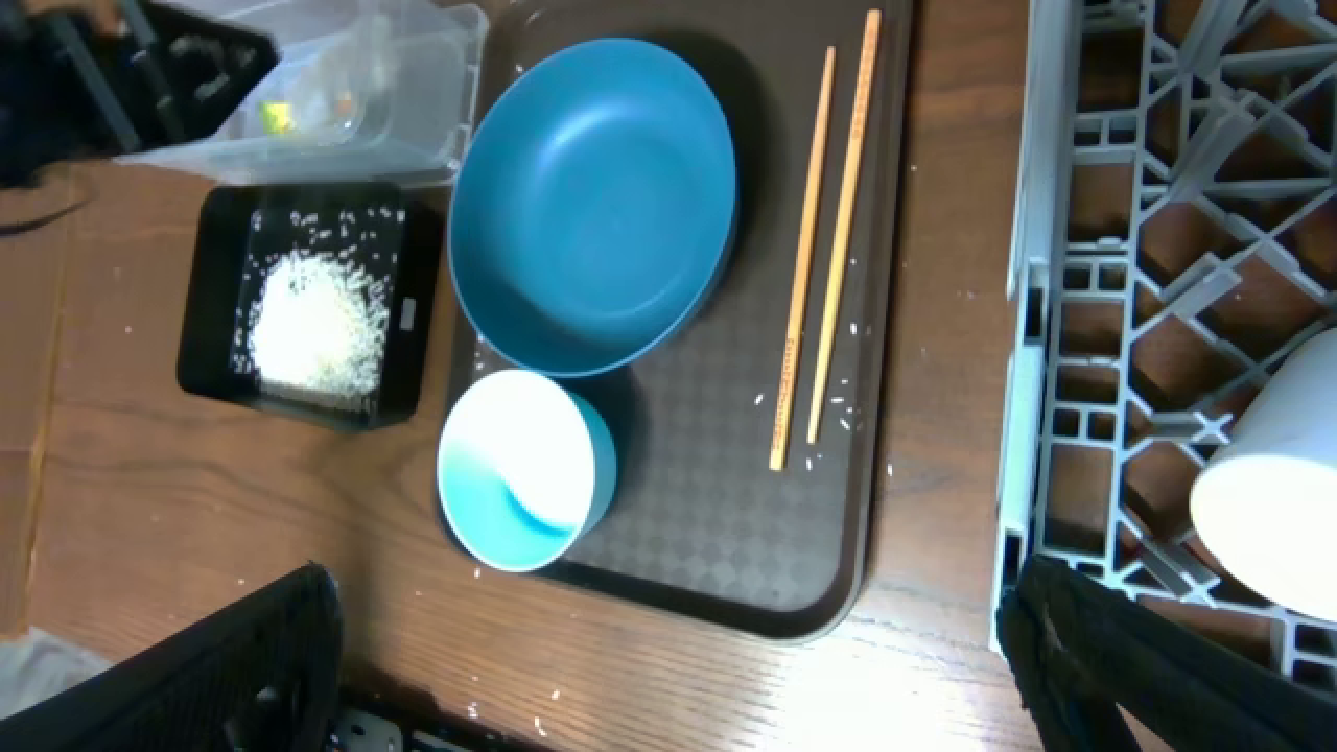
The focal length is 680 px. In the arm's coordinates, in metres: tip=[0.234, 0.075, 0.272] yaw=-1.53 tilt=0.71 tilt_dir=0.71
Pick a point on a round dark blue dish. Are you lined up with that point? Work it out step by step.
Round dark blue dish: at (596, 189)
Going straight down, the gripper lands at: (923, 498)
Gap right in the image: about -0.194 m
Gap up in the image: about 0.191 m
Image right, in the arm's axes = (cos(yaw), sin(yaw)) = (cos(-1.53), sin(-1.53)) = (0.041, -0.999)
Image up, in the arm's axes = (-sin(yaw), cos(yaw)) = (0.999, 0.041)
Move = gap right * image right + gap up * image up = -0.194 * (0.041, -0.999) + 0.191 * (0.999, 0.041) = (0.183, 0.202) m
Target = tip + move = (0.234, 0.075) + (0.183, 0.202) = (0.417, 0.277) m
Length of the move = sqrt(0.183^2 + 0.202^2) = 0.273 m
Lined up (within 0.02 m)? 0.273 >= 0.02, so no
